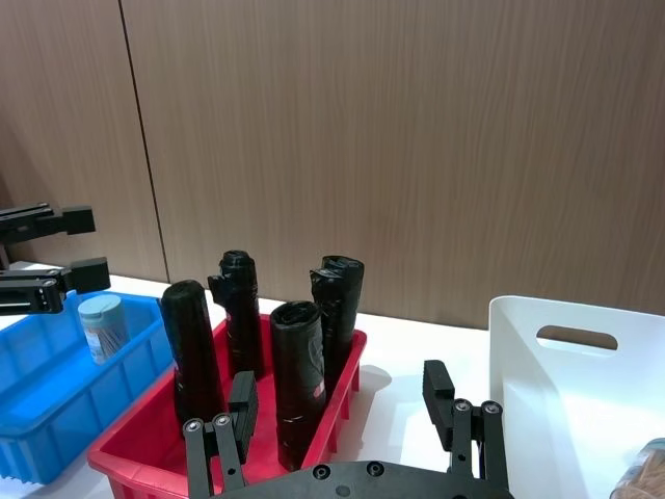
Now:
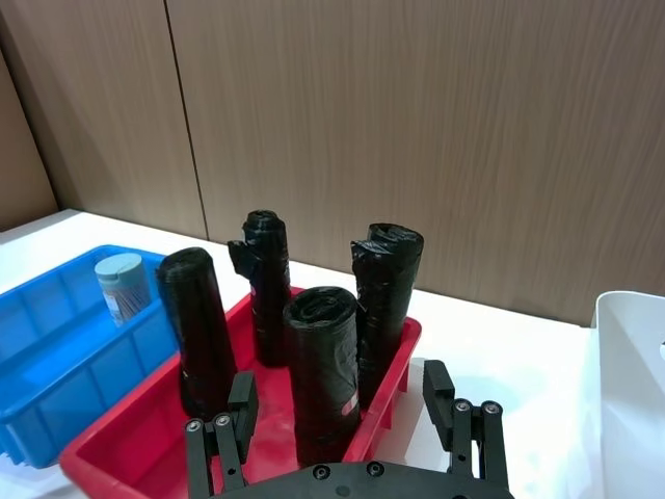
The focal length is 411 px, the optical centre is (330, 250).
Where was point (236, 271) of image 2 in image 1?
[214, 301]
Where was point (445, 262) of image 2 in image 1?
[382, 288]
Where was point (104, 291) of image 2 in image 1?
[86, 329]
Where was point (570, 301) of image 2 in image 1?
[480, 312]
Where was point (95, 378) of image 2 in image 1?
[93, 401]
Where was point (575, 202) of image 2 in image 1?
[474, 234]
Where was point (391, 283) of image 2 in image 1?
[342, 300]
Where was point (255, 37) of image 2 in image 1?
[215, 109]
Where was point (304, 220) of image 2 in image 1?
[261, 260]
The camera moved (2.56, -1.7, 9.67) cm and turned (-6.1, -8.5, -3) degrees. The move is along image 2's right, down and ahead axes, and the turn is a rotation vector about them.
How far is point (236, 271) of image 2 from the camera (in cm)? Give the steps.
In image 1: (214, 301)
Lens distortion: small
Without the rotation = (214, 301) rotated by (6.1, 8.5, 3) degrees = (277, 252)
Disparity in x = 277 - 236 = 41 px
Pixels from centre = 277 - 330 = -53 px
Depth = (focal length * move right - pixels from centre * move ahead) / disparity = (411 * 2.56 - (-53) * 9.67) / 41 = (1052.16 - (-512.51)) / 41 = 1564.67 / 41 = 38.2 cm
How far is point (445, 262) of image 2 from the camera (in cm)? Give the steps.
In image 1: (382, 288)
Lens distortion: small
Without the rotation = (382, 288) rotated by (6.1, 8.5, 3) degrees = (444, 249)
Disparity in y = 249 - 262 = -13 px
Pixels from centre = 249 - 250 = -1 px
Depth = (focal length * move down - pixels from centre * move ahead) / disparity = (411 * (-1.7) - (-1) * 9.67) / (-13) = (-698.7 - (-9.67)) / (-13) = -689.03 / (-13) = 53.0 cm
